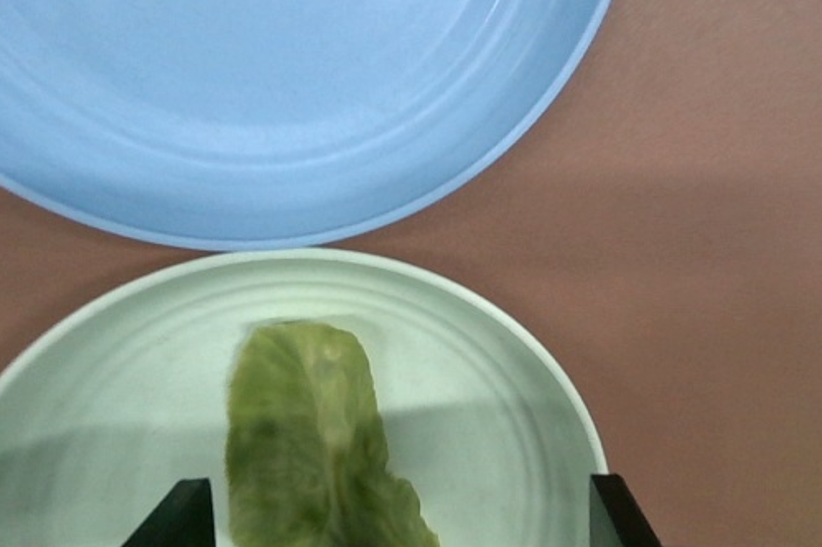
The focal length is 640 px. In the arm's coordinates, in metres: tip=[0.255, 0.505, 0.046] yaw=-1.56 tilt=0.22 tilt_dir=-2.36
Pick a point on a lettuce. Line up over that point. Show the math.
Lettuce: pixel (322, 490)
Where the gripper would land: (390, 397)
Gap right in the picture ≈ -0.022 m
Gap up in the picture ≈ -0.014 m
Picture right, in the arm's axes = (cos(yaw), sin(yaw)) = (cos(-1.56), sin(-1.56)) = (0.011, -1.000)
Picture up, in the arm's axes = (-sin(yaw), cos(yaw)) = (1.000, 0.011)
Move = gap right × picture right + gap up × picture up = -0.022 × (0.011, -1.000) + (-0.014) × (1.000, 0.011) = (-0.014, 0.022) m
Goal = tip + move = (0.255, 0.505) + (-0.014, 0.022) = (0.241, 0.527) m
Distance to move = √((-0.014)² + 0.022²) = 0.026 m
Lined up to begin with (within 0.02 m)? 0.026 ≥ 0.02, so no
